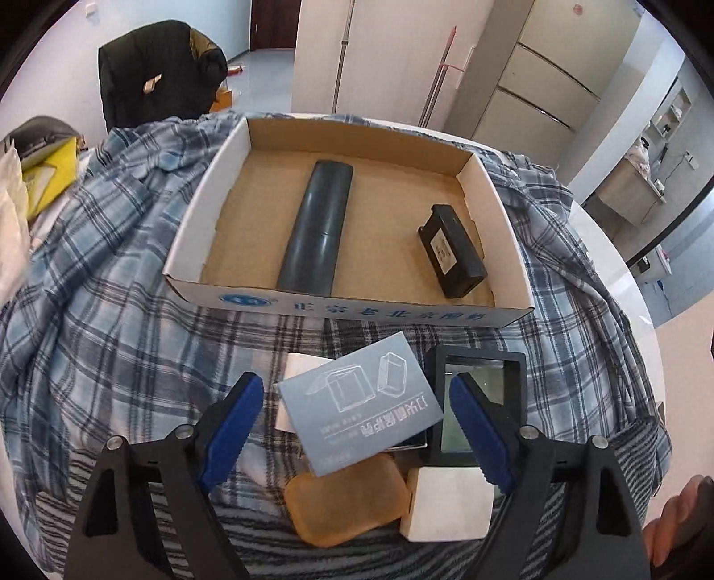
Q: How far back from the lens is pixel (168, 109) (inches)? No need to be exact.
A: 31 in
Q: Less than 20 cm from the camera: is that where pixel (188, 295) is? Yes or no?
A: Yes
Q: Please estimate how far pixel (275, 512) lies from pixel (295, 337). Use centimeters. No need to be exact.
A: 11 cm
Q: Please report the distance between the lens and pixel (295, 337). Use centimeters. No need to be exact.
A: 17 cm
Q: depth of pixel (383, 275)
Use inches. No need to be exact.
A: 8 in
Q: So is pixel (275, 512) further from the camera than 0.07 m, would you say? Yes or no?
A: Yes
